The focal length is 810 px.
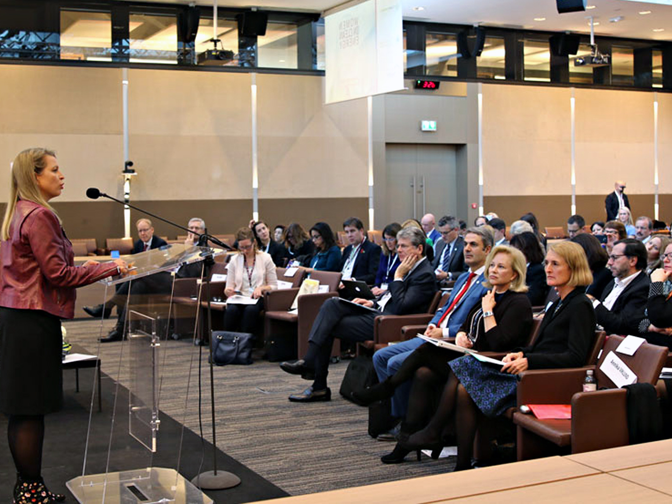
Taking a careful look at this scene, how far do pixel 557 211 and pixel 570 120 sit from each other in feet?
6.46

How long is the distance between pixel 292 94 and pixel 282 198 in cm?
193

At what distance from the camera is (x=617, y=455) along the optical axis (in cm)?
205

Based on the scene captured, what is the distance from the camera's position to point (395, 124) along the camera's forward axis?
607 inches

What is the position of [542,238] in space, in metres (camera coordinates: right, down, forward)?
(2.38, -0.15, 9.46)

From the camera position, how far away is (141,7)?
14044 mm

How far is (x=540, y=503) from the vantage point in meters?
1.70

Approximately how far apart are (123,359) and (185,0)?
1166 cm

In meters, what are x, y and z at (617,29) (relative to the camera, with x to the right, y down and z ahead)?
(5.81, -4.61, 17.03)

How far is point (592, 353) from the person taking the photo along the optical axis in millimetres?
4167

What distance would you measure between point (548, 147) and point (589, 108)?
1.38 m

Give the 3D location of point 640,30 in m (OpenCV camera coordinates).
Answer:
(6.36, -4.63, 17.24)

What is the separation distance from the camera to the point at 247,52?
14.7 metres

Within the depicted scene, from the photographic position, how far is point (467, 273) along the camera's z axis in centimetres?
531

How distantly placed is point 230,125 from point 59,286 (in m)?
11.4

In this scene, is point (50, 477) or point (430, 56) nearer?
point (50, 477)

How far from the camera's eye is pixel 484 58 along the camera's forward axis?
54.2ft

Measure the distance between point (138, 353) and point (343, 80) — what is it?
9.89 m

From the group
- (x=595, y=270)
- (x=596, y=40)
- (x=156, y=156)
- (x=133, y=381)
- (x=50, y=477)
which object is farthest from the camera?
(x=596, y=40)

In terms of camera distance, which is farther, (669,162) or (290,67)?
(669,162)

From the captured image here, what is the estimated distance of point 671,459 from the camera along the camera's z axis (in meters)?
2.00

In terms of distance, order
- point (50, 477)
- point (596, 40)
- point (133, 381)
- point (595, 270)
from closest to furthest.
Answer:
1. point (133, 381)
2. point (50, 477)
3. point (595, 270)
4. point (596, 40)

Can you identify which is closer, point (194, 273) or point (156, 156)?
point (194, 273)
